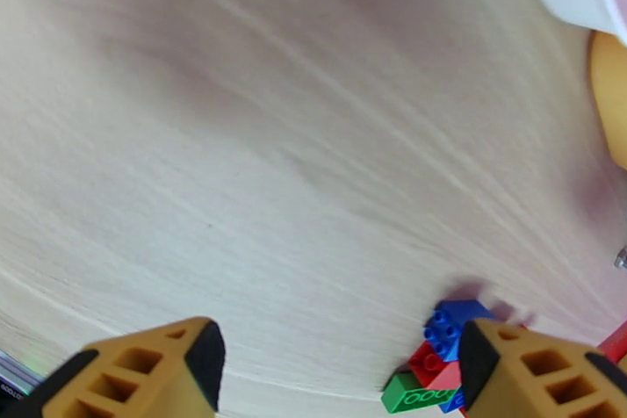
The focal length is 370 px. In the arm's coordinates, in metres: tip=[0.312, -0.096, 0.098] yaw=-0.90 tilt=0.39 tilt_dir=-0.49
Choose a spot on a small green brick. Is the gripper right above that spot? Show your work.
Small green brick: at (405, 394)
Where the gripper would land: (274, 203)
Gap right in the image ≈ 0.080 m
Gap up in the image ≈ -0.171 m
Image right, in the arm's axes = (cos(yaw), sin(yaw)) = (cos(-0.90), sin(-0.90)) = (0.622, -0.783)
Image up, in the arm's axes = (-sin(yaw), cos(yaw)) = (0.783, 0.622)
Move = gap right × image right + gap up × image up = 0.080 × (0.622, -0.783) + (-0.171) × (0.783, 0.622) = (-0.084, -0.169) m
Target = tip + move = (0.312, -0.096) + (-0.084, -0.169) = (0.228, -0.265) m
Distance to move = √((-0.084)² + (-0.169)²) = 0.189 m
Lined up (within 0.02 m)? 0.189 ≥ 0.02, so no
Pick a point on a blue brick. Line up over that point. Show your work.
Blue brick: at (450, 314)
Where the gripper would land: (274, 203)
Gap right in the image ≈ 0.106 m
Gap up in the image ≈ -0.095 m
Image right, in the arm's axes = (cos(yaw), sin(yaw)) = (cos(-0.90), sin(-0.90)) = (0.622, -0.783)
Image up, in the arm's axes = (-sin(yaw), cos(yaw)) = (0.783, 0.622)
Move = gap right × image right + gap up × image up = 0.106 × (0.622, -0.783) + (-0.095) × (0.783, 0.622) = (-0.008, -0.142) m
Target = tip + move = (0.312, -0.096) + (-0.008, -0.142) = (0.304, -0.238) m
Distance to move = √((-0.008)² + (-0.142)²) = 0.142 m
Lined up before the move (within 0.02 m)? 0.142 ≥ 0.02, so no
